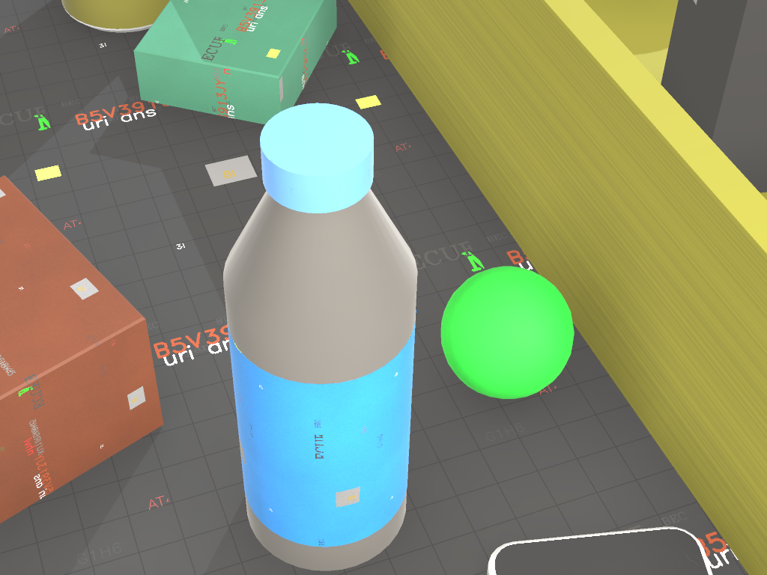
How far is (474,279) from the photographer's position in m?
0.480

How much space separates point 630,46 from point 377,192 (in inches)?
6.54

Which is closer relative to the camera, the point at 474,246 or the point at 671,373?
the point at 671,373

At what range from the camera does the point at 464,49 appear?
1.819 feet

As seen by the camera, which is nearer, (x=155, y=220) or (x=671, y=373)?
(x=671, y=373)

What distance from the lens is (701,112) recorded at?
1.827 feet

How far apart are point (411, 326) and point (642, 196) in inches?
4.26

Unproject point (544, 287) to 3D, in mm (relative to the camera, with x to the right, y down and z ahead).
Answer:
(59, 0, 475)

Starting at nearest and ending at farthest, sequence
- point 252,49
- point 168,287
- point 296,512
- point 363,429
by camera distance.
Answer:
point 363,429 → point 296,512 → point 168,287 → point 252,49

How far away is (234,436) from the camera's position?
0.483m

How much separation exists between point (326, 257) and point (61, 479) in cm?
16.7

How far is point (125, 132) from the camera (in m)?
0.604

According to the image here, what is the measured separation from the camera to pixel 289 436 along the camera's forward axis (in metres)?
0.393

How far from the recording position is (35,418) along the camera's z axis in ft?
1.428

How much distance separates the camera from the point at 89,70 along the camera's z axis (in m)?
0.637

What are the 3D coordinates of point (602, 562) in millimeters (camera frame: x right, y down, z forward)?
(73, 92, 439)

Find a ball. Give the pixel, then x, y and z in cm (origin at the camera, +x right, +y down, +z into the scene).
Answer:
(507,332), at (4.4, 1.6, 46.3)

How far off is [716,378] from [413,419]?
11.7 centimetres
